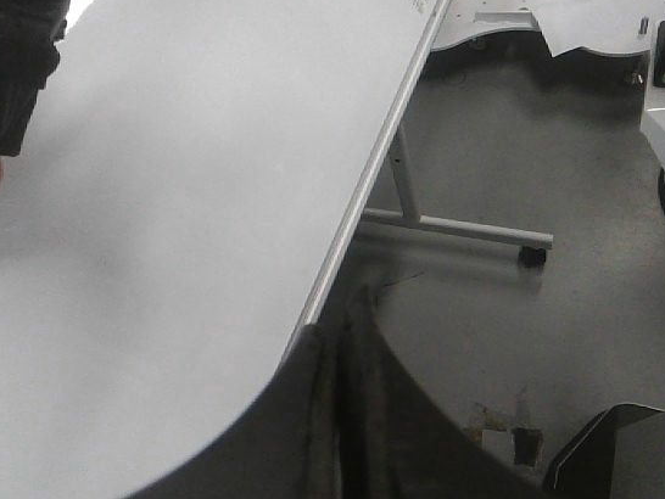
How far off is the spot at pixel (514, 111) from whoever took this picture? 164 centimetres.
What's the camera depth reading for the spot at pixel (615, 476)? 85 centimetres.
What distance is the spot at pixel (258, 409) from the camera at? 9 centimetres.
Compared with the spot at pixel (654, 216), is the spot at pixel (481, 68) farther from the camera? Return a boolean. True
How far does the camera sit from the spot at pixel (468, 179)? 154 centimetres.
